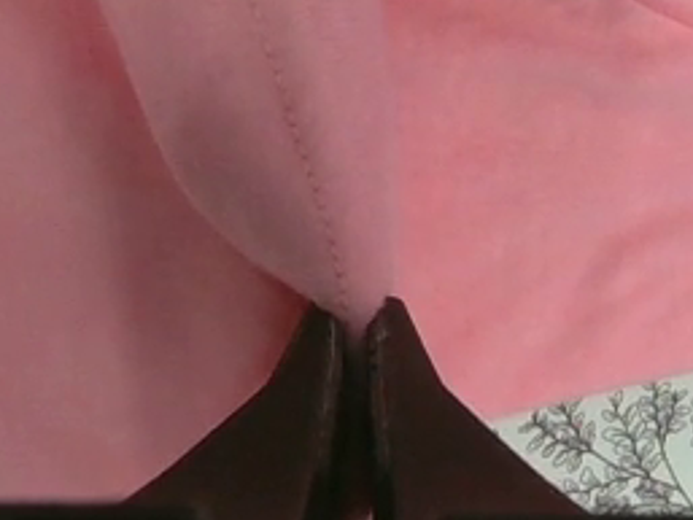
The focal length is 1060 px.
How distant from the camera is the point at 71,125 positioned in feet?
0.538

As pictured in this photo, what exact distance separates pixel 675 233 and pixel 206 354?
0.094 m

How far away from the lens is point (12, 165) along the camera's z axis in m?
0.164

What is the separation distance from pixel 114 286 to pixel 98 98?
3.1cm

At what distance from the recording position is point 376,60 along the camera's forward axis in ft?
0.471

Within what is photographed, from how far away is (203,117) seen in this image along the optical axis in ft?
0.460

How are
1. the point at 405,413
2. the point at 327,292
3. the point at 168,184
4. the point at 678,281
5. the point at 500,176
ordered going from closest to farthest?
the point at 405,413 < the point at 327,292 < the point at 168,184 < the point at 500,176 < the point at 678,281

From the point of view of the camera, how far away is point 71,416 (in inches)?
7.13

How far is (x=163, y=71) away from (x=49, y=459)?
0.078 meters

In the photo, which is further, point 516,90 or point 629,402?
point 629,402

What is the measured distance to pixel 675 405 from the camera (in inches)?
8.71

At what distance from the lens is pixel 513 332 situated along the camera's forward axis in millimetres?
203

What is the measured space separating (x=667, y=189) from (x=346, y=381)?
108 millimetres

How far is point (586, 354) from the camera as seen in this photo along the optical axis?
210mm

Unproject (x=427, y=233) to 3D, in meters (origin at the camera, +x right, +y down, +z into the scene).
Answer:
(0.014, -0.005, 0.189)

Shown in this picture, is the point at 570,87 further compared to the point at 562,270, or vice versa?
the point at 562,270

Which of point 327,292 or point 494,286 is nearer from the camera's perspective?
point 327,292

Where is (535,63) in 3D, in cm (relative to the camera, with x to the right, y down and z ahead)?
(3.2, -3.3, 17.5)

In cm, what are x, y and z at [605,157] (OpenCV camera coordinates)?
(4.7, -1.9, 19.3)

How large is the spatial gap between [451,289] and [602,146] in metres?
0.038

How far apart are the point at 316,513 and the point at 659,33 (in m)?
0.125

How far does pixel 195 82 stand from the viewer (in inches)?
5.46

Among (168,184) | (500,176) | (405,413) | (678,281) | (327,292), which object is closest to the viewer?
(405,413)
